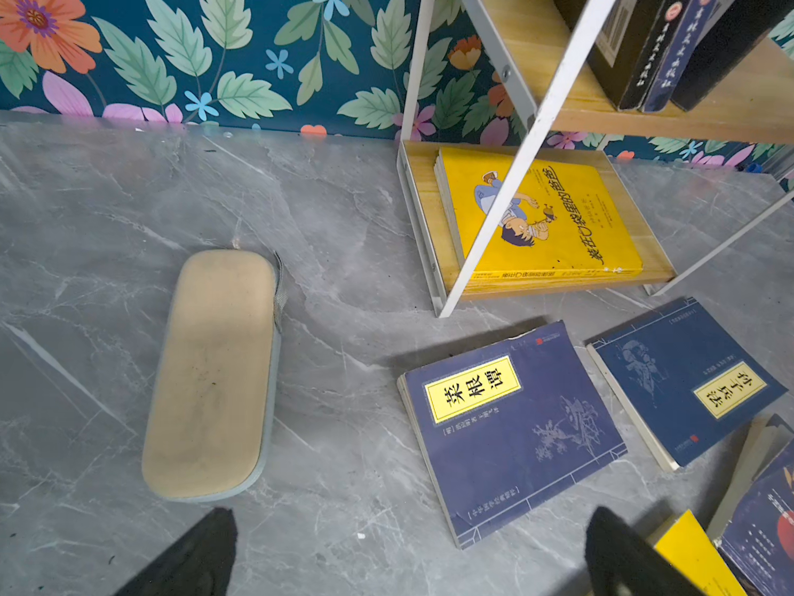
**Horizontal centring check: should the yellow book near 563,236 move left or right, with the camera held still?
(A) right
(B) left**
(B) left

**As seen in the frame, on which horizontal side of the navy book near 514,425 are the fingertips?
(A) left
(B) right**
(A) left

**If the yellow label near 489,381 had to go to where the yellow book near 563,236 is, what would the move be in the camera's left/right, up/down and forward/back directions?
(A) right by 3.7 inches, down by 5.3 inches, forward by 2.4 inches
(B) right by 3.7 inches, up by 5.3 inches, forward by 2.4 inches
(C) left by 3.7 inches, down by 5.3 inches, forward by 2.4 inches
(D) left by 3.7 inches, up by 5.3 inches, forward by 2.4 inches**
(B) right by 3.7 inches, up by 5.3 inches, forward by 2.4 inches

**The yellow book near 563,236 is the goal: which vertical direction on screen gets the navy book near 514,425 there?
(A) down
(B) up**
(B) up

